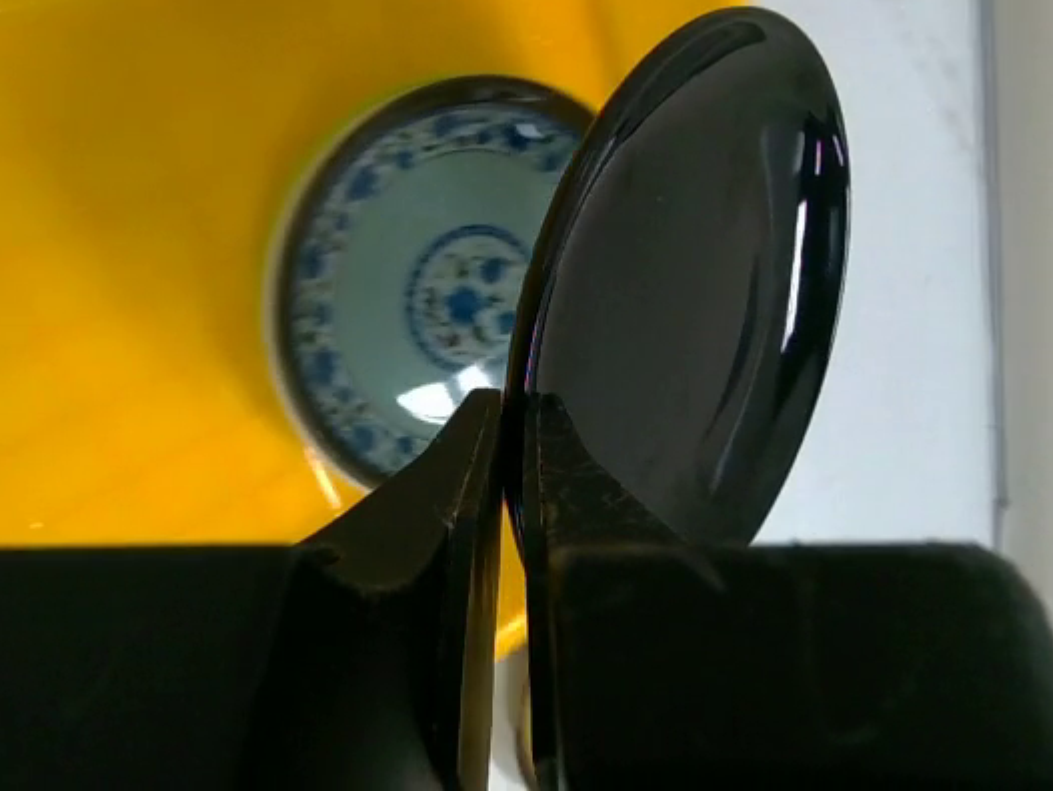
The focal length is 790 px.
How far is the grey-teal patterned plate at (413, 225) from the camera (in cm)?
25.7
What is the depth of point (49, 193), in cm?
21.5
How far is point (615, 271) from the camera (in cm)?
15.5
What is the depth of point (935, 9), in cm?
42.9
